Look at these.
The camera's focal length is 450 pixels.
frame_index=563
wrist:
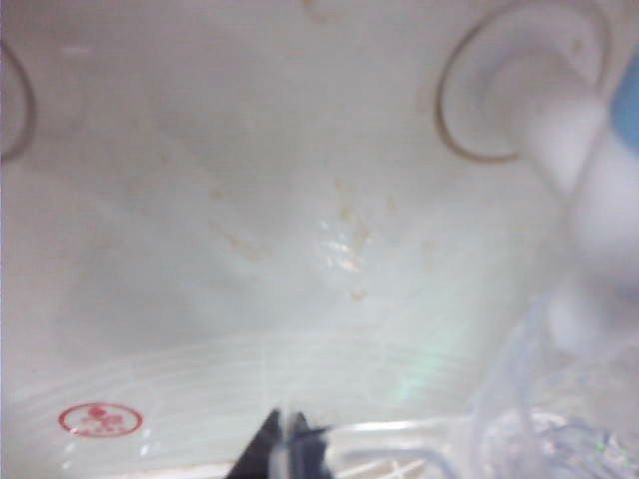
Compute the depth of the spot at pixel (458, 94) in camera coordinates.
About 89 millimetres.
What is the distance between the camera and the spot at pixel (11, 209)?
The spot at pixel (11, 209) sits about 89 millimetres away.
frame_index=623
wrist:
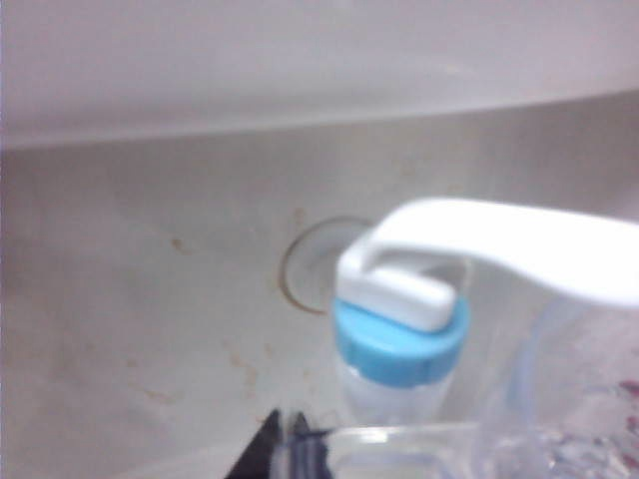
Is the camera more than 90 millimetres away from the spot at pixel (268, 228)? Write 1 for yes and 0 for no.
1
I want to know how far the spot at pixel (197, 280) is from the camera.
Depth: 122 millimetres.
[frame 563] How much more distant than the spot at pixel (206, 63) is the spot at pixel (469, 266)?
Depth difference is 49 millimetres.
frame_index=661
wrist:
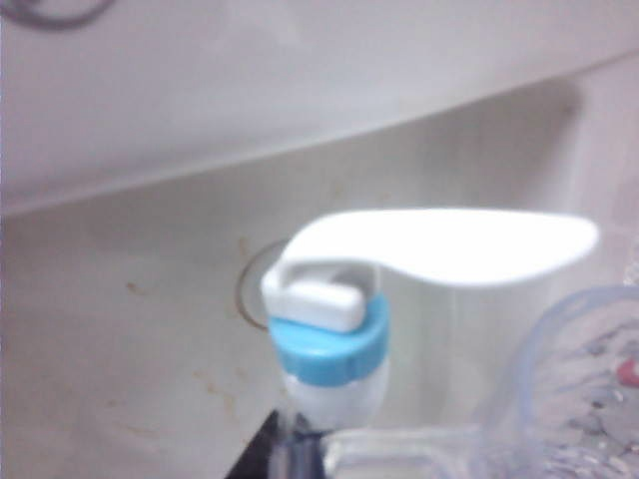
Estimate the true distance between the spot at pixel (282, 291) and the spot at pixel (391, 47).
Estimated: 47 millimetres.
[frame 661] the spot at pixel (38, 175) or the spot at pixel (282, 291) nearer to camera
The closer one is the spot at pixel (38, 175).
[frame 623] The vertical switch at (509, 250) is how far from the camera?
I'd say 63 millimetres.
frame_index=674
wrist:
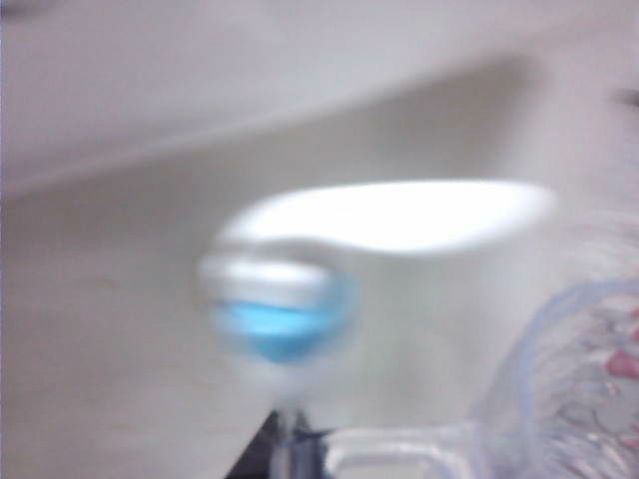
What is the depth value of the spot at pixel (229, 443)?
Maybe 172 millimetres.
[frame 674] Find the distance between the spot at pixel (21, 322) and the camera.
Its depth is about 123 millimetres.
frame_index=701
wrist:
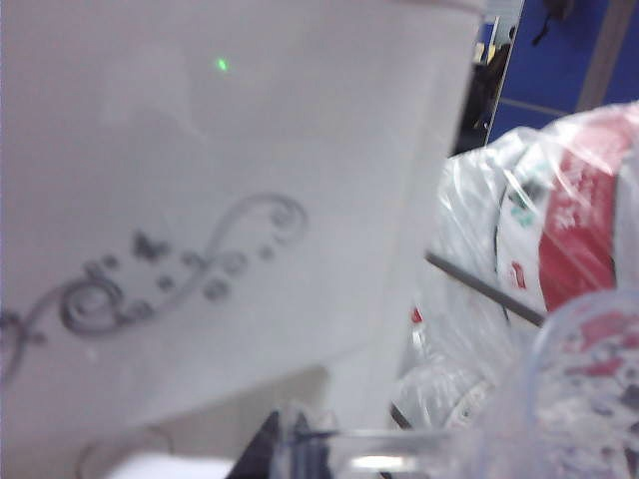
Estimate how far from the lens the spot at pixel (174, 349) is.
It's about 113 millimetres away.
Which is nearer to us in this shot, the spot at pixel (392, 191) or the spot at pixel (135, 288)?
The spot at pixel (135, 288), by the look of it.
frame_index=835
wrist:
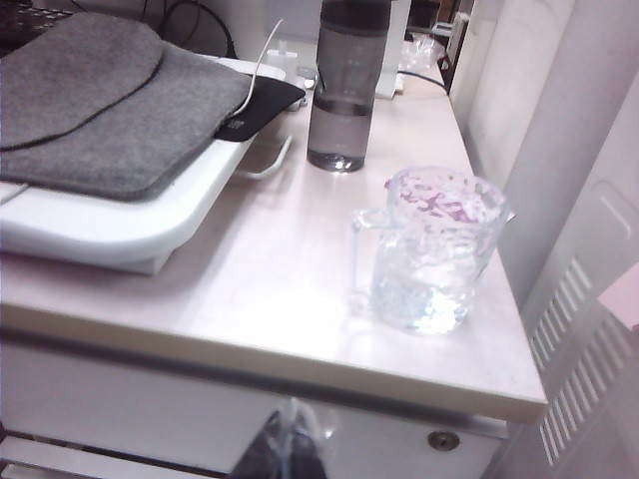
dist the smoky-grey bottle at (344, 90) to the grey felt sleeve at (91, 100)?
Best guess: 243 millimetres.
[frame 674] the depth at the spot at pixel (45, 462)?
Somewhere near 145 millimetres.
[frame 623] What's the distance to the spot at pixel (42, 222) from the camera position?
The spot at pixel (42, 222) sits about 103 millimetres away.
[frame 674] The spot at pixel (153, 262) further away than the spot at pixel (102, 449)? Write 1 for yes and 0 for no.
0
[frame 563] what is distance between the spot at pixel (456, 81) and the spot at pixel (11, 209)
Just about 90 millimetres.
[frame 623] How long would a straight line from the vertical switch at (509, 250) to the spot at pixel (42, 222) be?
They're about 99 millimetres apart.
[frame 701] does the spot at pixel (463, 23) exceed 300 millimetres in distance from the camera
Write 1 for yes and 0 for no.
0
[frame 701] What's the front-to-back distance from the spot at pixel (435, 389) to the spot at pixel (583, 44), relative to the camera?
The spot at pixel (583, 44) sits 728 millimetres further back.
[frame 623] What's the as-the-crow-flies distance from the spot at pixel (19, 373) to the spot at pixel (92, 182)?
Best guess: 60 millimetres.
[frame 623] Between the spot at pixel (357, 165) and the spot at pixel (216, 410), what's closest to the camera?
It's the spot at pixel (357, 165).
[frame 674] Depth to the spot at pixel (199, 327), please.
Maybe 147 millimetres.
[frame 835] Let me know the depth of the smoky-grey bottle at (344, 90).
Its depth is about 479 millimetres.
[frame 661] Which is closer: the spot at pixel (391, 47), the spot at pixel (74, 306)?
The spot at pixel (391, 47) is nearer the lens.
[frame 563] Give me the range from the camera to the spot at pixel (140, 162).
Approximately 87 millimetres.
